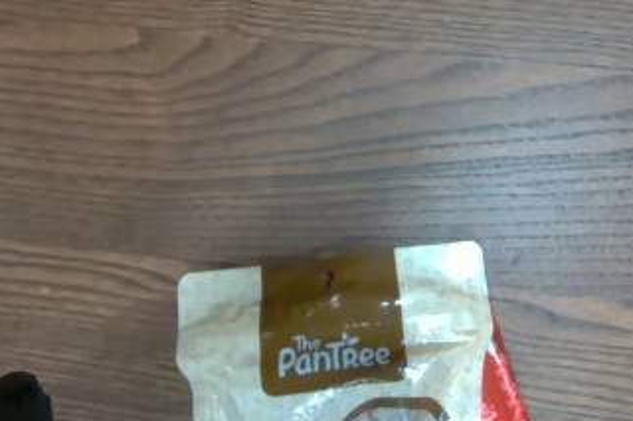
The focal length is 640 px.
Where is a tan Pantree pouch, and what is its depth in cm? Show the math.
Location: (331, 350)
Edge pixels: (192, 390), (479, 390)
Apparent size = 479 - 192 = 287 px
Physical size: about 14.2 cm
Distance from the camera = focal length * physical size / apparent size = 640 * 14.2 / 287 = 31.7 cm
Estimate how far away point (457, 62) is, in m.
0.345
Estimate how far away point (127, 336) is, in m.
0.336
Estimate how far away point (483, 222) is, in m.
0.336
